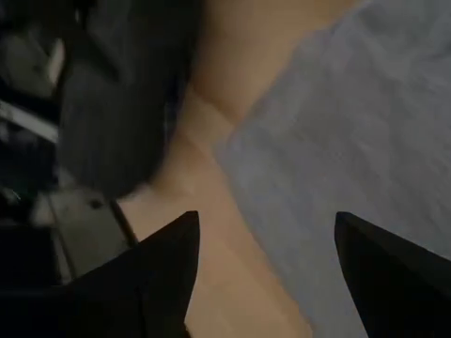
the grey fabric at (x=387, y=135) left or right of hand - Right
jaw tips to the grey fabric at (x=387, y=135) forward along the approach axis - 4.0 inches
